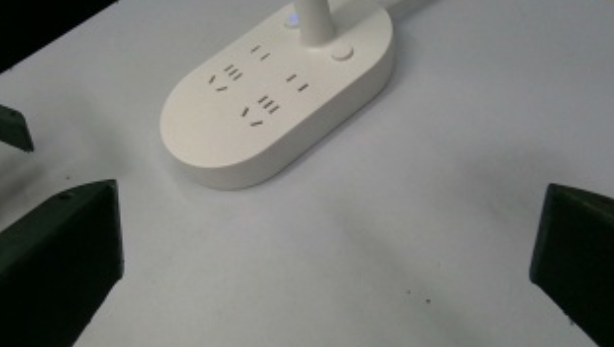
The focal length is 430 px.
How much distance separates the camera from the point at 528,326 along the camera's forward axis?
210 mm

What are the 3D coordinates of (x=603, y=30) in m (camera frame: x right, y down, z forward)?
(0.193, -0.094, 0.288)

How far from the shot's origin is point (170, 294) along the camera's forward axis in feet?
0.836

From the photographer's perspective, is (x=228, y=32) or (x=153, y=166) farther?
(x=228, y=32)

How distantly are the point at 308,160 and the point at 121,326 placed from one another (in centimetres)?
15.4

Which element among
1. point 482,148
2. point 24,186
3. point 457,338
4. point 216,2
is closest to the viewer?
point 457,338

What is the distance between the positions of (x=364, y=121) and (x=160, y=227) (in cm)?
15.4

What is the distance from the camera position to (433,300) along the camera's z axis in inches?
8.83

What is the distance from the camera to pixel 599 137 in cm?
25.1

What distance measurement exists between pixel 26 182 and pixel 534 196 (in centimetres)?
36.0

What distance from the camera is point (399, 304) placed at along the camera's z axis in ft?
0.742

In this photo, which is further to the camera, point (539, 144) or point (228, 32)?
point (228, 32)

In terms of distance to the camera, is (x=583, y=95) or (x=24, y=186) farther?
(x=24, y=186)

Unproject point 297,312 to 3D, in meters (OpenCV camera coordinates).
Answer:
(-0.006, 0.076, 0.235)

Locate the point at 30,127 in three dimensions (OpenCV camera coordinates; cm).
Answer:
(-24.5, -4.1, 36.3)

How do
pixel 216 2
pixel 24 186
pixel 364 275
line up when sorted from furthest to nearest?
pixel 216 2
pixel 24 186
pixel 364 275

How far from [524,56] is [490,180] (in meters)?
0.100

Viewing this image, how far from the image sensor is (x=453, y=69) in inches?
11.76

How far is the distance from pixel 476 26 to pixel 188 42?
9.36 inches

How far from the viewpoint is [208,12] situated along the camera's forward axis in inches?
15.49

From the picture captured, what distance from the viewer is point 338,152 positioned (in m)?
0.282

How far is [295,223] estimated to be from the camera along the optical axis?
262 mm

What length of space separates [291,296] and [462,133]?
5.68 inches
